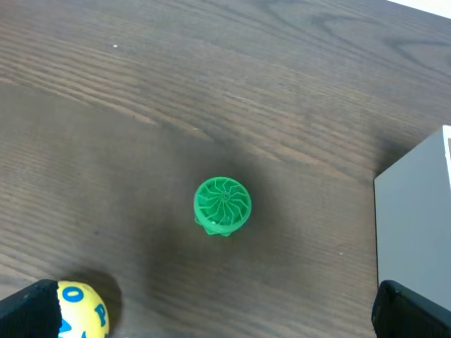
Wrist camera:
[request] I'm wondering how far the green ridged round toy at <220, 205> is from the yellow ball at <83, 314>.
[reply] 137 millimetres
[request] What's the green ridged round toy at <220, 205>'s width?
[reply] 51 millimetres
